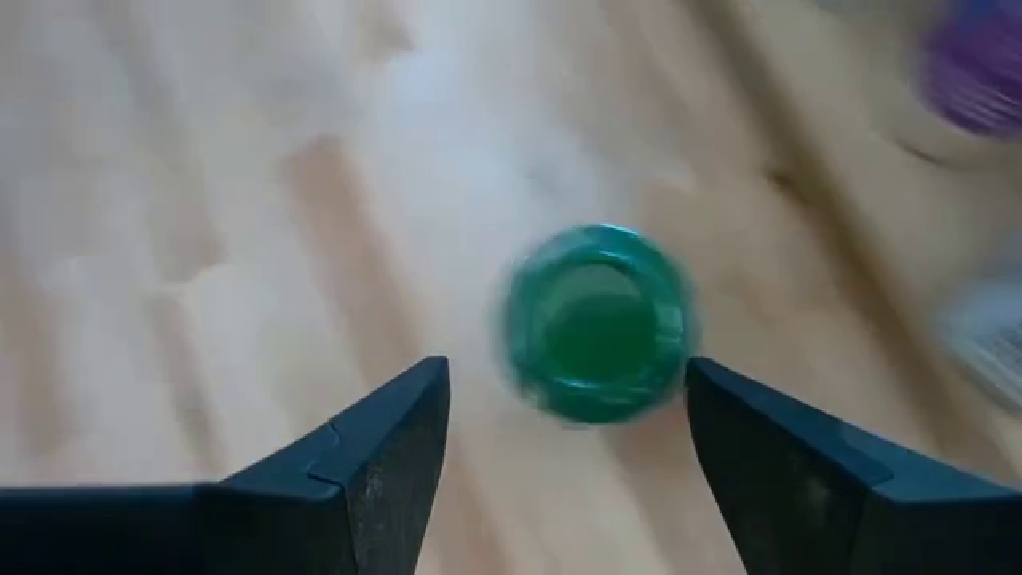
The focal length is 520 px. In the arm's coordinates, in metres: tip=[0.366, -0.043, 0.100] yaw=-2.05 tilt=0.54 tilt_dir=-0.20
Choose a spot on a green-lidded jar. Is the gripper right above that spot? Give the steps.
Green-lidded jar: pixel (609, 310)
Where the gripper would land: (574, 377)
Error right in the picture: about 0.008 m
Error up in the picture: about 0.015 m
Picture right, in the arm's axes = (cos(yaw), sin(yaw)) = (cos(-2.05), sin(-2.05)) = (-0.461, -0.887)
Picture up, in the arm's axes = (-sin(yaw), cos(yaw)) = (0.887, -0.461)
Move = error right * picture right + error up * picture up = 0.008 * (-0.461, -0.887) + 0.015 * (0.887, -0.461) = (0.010, -0.014) m
Goal = tip + move = (0.366, -0.043) + (0.010, -0.014) = (0.376, -0.057) m
Distance to move = sqrt(0.010^2 + (-0.014)^2) = 0.017 m
Lined up (within 0.02 m)? 0.017 < 0.02, so yes
